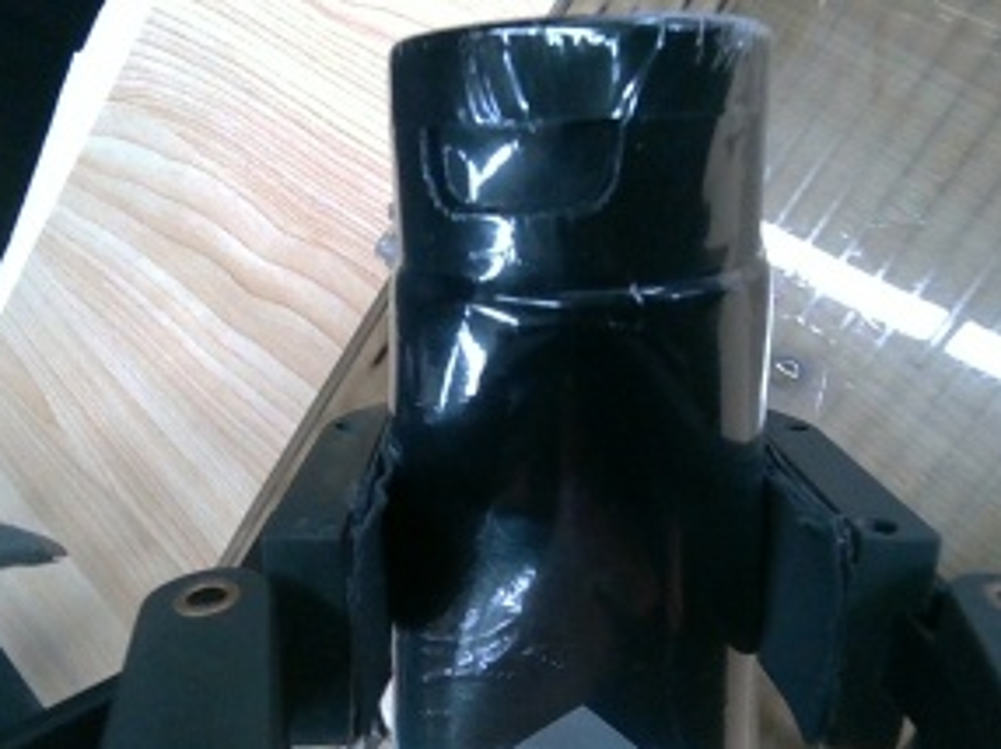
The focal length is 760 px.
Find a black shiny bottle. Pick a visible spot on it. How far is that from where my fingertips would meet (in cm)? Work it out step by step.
Where the fingertips would meet: pixel (559, 463), depth ≈ 11.2 cm
Black shiny bottle: pixel (579, 313), depth ≈ 7.2 cm
Forward = object depth − fingertip depth = 7.2 − 11.2 = -4.0 cm
Right of the fingertips ≈ -0.1 cm
Down from the fingertips ≈ -1.7 cm
Total distance = √(forward² + right² + down²) = √((-4.0)² + (-0.1)² + (-1.7)²) = 4.3 cm
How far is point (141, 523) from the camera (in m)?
0.314
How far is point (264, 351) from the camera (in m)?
0.290
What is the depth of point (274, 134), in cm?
29.2
